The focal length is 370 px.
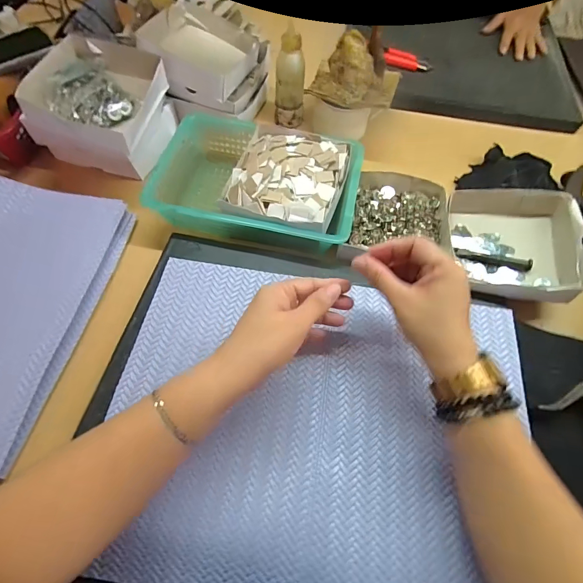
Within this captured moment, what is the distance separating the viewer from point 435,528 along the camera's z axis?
0.32 m

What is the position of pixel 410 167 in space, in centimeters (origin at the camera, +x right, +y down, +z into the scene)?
(17.7, -18.5, 55.5)

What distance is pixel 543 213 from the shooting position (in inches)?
18.51

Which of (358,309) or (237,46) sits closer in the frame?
(358,309)

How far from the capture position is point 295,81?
1.720ft

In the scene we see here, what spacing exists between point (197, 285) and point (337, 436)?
21.8cm

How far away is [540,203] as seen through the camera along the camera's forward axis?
465 millimetres

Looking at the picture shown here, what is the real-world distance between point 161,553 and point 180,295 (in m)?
0.24

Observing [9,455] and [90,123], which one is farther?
[90,123]

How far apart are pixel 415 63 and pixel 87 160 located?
0.54 meters

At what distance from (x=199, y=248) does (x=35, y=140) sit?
274mm

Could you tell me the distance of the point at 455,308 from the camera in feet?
0.99

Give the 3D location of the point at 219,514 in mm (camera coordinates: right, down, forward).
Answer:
(-61, 187, 312)

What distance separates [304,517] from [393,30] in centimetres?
84.2

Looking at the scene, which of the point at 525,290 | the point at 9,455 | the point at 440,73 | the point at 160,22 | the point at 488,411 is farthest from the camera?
the point at 440,73

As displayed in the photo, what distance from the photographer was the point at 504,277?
1.465 ft

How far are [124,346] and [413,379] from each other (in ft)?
0.97

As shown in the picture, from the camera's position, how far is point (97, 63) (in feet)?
1.51

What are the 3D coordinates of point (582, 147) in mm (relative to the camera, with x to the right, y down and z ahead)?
(454, -225, 579)

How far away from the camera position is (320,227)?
42.4 cm

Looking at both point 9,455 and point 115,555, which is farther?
point 9,455

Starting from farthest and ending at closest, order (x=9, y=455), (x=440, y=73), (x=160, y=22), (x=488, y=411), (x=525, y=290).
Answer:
1. (x=440, y=73)
2. (x=160, y=22)
3. (x=525, y=290)
4. (x=9, y=455)
5. (x=488, y=411)

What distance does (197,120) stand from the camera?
498mm
